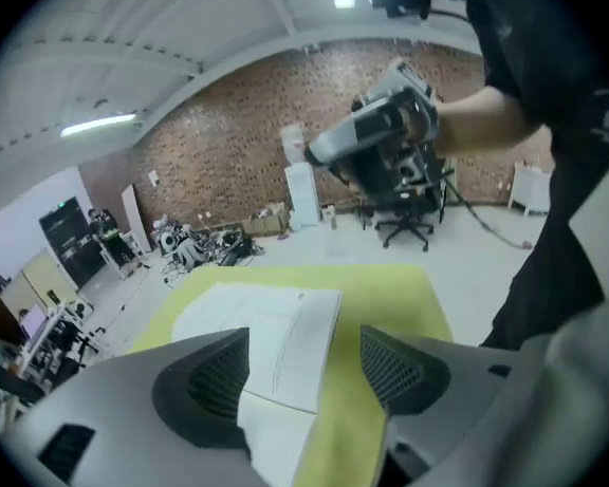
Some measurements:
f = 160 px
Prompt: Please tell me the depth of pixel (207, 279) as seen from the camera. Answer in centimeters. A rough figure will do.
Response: Around 38 cm.

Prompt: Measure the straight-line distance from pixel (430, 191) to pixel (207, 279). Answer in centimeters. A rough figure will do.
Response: That's roughly 171 cm.

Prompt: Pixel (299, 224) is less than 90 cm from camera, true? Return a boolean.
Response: false

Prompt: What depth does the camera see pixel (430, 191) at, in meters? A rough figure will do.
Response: 1.19 m.

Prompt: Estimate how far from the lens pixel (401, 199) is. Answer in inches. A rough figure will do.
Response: 50 in.

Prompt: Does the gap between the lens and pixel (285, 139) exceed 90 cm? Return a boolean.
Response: true

